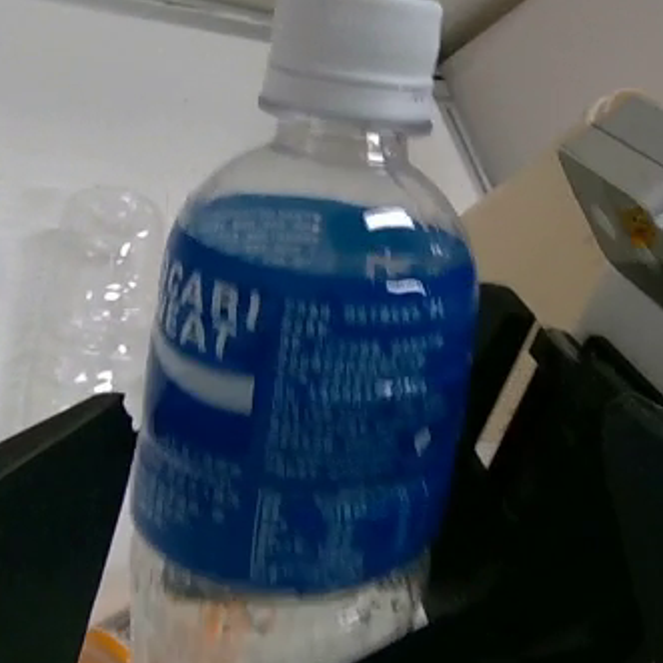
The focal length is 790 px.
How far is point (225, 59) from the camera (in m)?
0.69
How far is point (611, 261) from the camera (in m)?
0.20
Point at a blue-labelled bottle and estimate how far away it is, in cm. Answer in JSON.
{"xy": [307, 371], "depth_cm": 13.8}
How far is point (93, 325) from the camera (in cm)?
49.9
